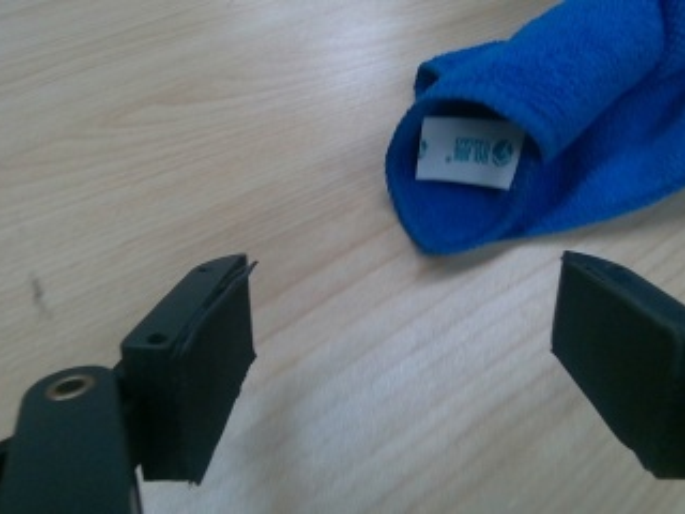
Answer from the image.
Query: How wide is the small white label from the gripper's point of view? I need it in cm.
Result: about 2.1 centimetres
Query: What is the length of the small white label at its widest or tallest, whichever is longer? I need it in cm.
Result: about 3.0 centimetres
